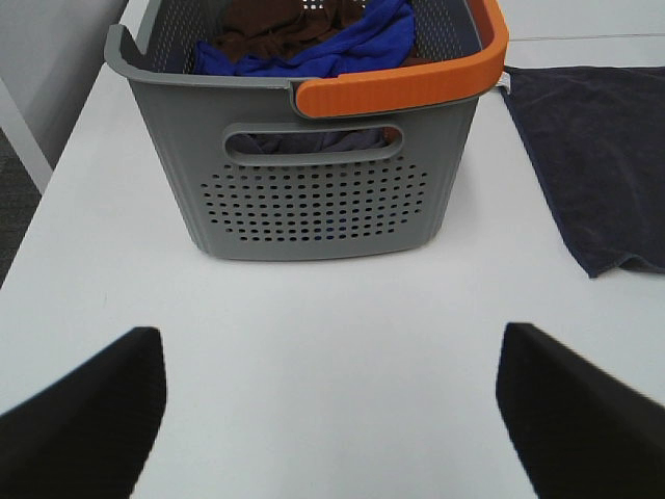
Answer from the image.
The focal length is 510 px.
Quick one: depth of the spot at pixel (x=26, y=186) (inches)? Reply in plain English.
The camera is separated from the spot at pixel (x=26, y=186) by 62.9 inches.
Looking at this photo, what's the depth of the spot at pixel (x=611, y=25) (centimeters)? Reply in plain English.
The spot at pixel (x=611, y=25) appears at a camera distance of 72.6 centimeters.
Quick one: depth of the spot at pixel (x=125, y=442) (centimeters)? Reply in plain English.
The camera is separated from the spot at pixel (x=125, y=442) by 9.9 centimeters.
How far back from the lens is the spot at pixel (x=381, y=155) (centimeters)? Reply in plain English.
The spot at pixel (x=381, y=155) lies at roughly 35.4 centimeters from the camera.
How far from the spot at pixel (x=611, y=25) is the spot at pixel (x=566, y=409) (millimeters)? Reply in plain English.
Straight-line distance, the spot at pixel (x=566, y=409) to the spot at pixel (x=611, y=25): 791 millimeters.
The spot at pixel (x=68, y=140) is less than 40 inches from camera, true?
Yes.
